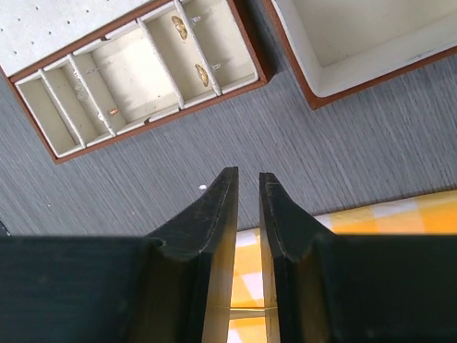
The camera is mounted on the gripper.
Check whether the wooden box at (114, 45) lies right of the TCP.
No
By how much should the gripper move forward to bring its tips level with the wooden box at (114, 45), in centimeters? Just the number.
10.2
